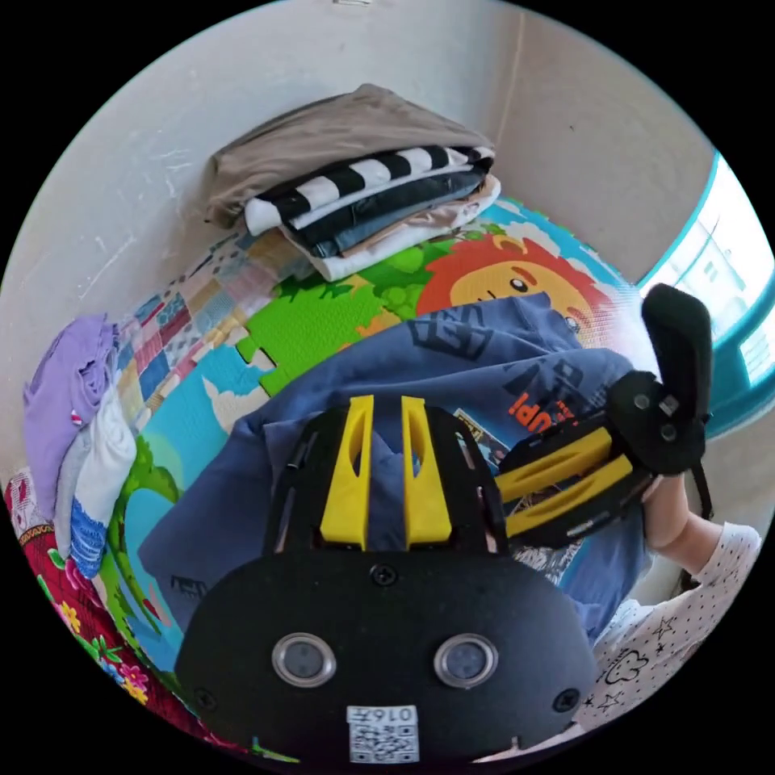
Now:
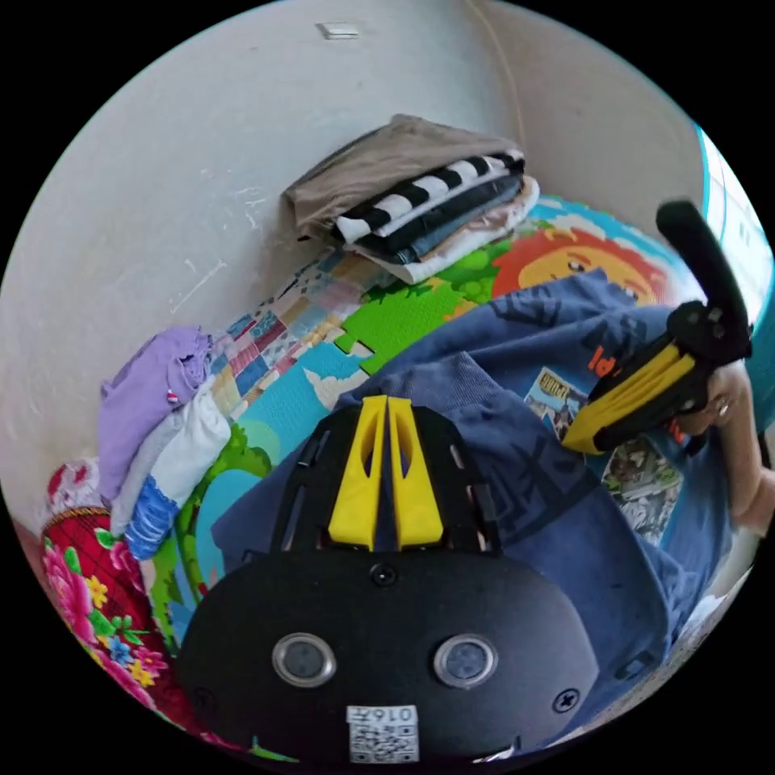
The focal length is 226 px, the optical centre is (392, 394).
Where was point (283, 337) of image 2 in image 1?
[187, 329]
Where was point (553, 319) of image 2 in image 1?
[479, 351]
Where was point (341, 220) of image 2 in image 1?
[252, 204]
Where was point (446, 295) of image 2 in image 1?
[364, 302]
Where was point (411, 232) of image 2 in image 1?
[336, 223]
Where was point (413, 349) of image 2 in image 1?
[318, 372]
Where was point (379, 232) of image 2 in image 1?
[293, 223]
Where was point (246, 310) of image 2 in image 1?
[155, 290]
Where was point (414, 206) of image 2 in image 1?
[343, 194]
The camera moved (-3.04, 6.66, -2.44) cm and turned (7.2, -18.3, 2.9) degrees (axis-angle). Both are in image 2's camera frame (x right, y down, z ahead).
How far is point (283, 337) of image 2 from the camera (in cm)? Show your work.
In image 1: (187, 329)
Lens distortion: too large to triangulate
Depth ≈ 43.6 cm
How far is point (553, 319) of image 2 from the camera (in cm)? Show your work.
In image 1: (479, 351)
Lens distortion: too large to triangulate
Depth ≈ 23.2 cm
